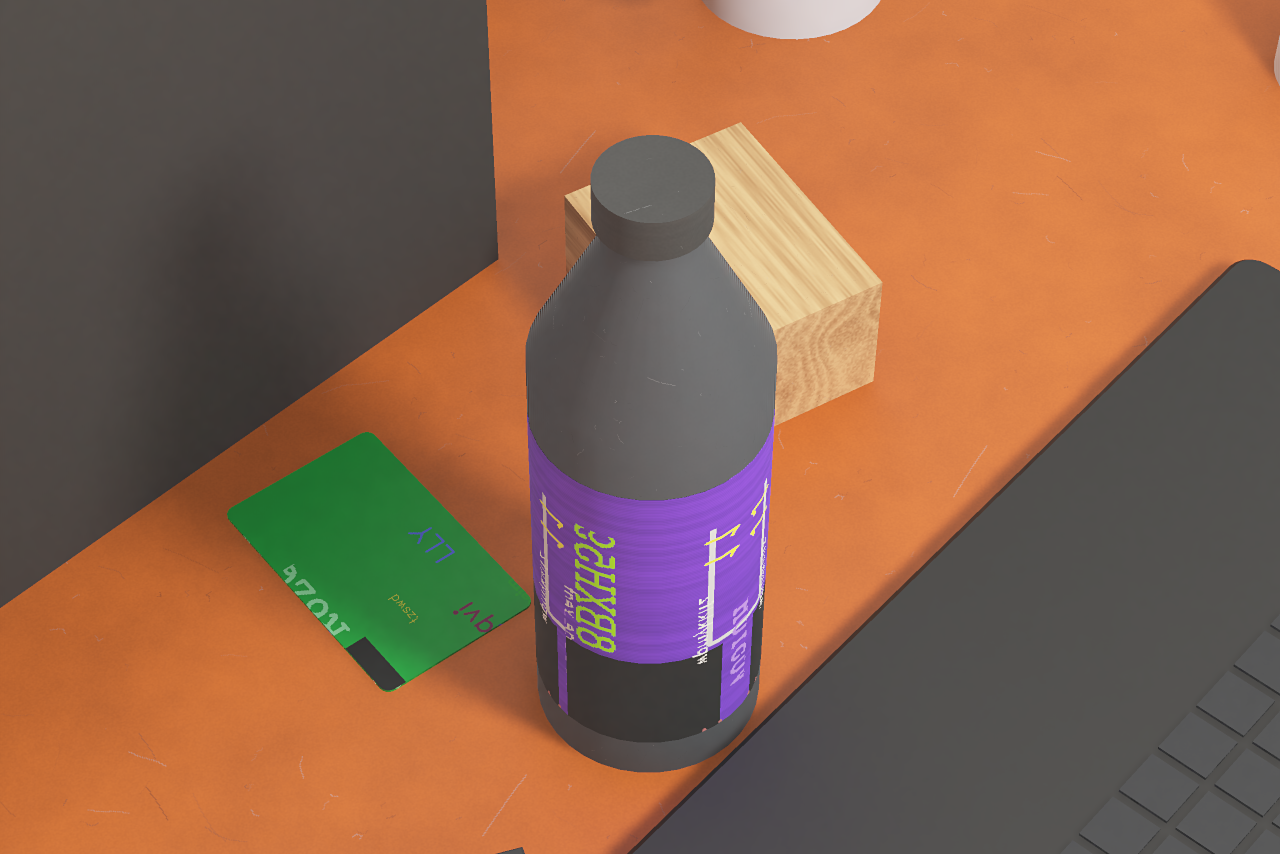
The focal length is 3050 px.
1. How far is the surface at 945,132 located from the bottle at 650,473? No need to be exact. Reply in plain English.
31 centimeters
2. Of the two, the card at 378,561 and the bottle at 650,473, which one is farther back? Reply in plain English.
the card
3. Tell me the distance from the camera to the surface at 945,132. No need to be exact. Reply in plain English.
Approximately 103 centimeters.
4. The surface at 298,24 — depth? No need to be exact. Reply in plain English.
Roughly 85 centimeters from the viewpoint.
5. Depth reading at the surface at 343,325? No need to be exact. Reply in plain English.
About 95 centimeters.
6. What is the true 3D distance from the card at 378,561 to the surface at 298,24? No need to be exact. Reply in plain English.
It's about 17 centimeters.
7. Give the depth of the surface at 190,296 relative to the camera. No need to be exact. Reply in plain English.
It's about 89 centimeters away.
8. i need the depth for the surface at 616,710
No need to be exact. Reply in plain English.
Estimated at 84 centimeters.
